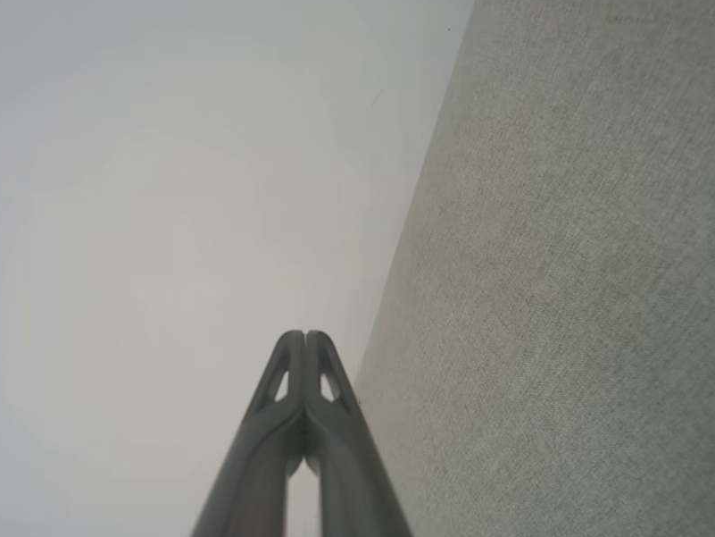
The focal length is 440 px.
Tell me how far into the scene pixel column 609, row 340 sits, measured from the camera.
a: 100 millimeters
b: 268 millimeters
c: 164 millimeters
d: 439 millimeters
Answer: c
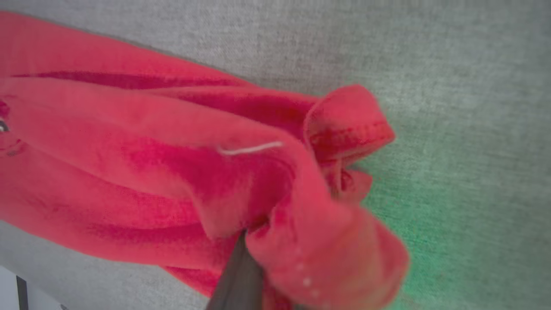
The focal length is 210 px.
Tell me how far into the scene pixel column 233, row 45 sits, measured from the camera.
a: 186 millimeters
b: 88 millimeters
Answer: b
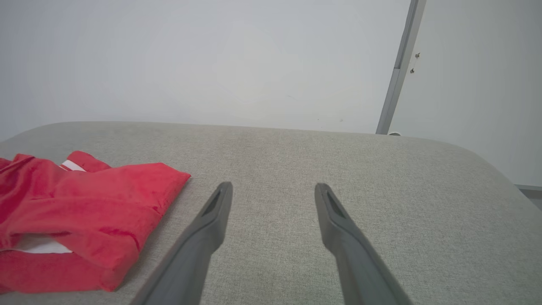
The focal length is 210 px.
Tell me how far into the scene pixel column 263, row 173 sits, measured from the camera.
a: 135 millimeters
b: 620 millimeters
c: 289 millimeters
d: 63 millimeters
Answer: c
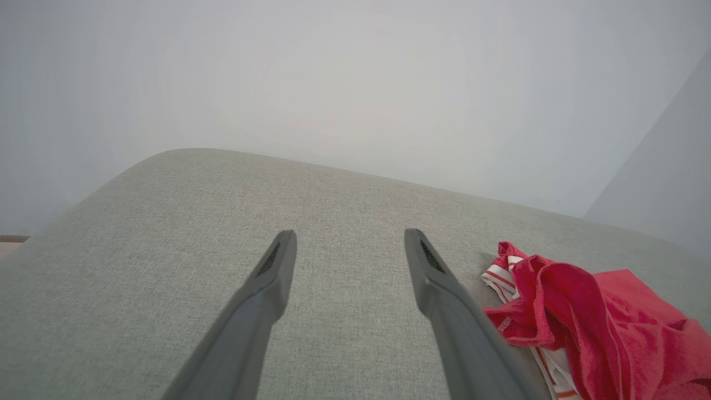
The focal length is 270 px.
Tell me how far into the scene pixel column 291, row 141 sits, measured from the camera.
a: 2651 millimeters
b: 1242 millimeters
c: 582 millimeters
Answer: c
